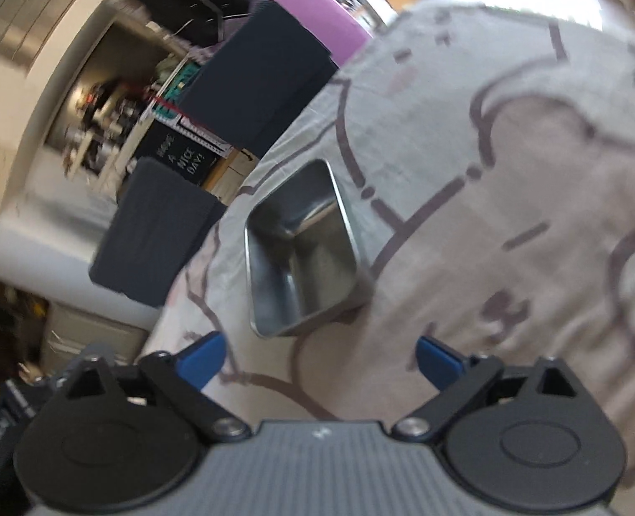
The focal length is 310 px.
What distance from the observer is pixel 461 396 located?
2.55 inches

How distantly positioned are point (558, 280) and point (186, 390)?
19.6 cm

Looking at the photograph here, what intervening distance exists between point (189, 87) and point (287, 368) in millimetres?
730

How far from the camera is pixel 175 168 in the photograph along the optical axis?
1763 mm

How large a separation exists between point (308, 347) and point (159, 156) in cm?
184.3

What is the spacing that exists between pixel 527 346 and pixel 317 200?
0.218 m

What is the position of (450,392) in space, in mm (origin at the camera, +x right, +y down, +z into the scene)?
(33, 33, 67)

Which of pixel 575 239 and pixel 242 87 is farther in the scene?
pixel 242 87

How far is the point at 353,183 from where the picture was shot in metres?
0.289

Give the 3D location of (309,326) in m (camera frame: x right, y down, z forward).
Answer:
(-0.006, 0.052, 0.232)

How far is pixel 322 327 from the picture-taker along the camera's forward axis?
0.834 feet

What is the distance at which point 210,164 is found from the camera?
1850 mm

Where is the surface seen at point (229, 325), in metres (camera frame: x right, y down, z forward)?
(-0.099, 0.076, 0.338)

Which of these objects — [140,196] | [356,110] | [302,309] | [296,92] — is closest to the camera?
[302,309]

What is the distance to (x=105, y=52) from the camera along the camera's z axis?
1361mm

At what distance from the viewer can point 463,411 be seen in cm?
6.2

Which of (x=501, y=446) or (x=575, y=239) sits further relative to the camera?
(x=575, y=239)

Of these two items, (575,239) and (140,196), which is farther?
(140,196)

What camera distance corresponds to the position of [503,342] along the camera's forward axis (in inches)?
6.25

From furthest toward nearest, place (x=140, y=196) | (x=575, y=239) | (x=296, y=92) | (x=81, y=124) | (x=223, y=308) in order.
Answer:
(x=81, y=124), (x=296, y=92), (x=140, y=196), (x=223, y=308), (x=575, y=239)

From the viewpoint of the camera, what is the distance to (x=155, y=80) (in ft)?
4.761

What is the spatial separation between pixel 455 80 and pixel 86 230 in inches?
96.58

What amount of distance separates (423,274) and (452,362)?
118 millimetres
